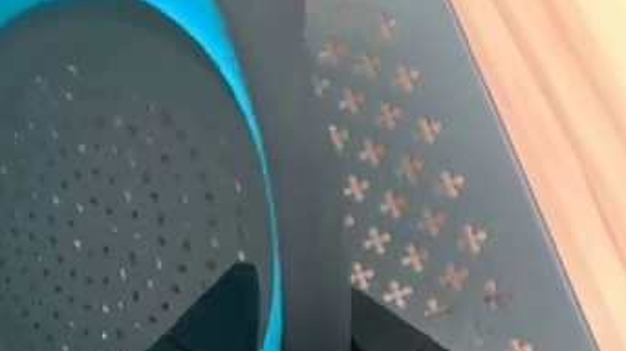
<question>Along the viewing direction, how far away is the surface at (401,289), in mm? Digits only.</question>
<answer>318</answer>
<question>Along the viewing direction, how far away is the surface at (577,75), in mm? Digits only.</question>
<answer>311</answer>
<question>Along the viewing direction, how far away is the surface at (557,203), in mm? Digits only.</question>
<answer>308</answer>
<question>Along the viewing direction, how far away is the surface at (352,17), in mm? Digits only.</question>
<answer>330</answer>
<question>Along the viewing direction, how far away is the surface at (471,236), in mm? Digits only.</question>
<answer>314</answer>
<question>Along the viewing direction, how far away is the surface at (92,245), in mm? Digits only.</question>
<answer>154</answer>
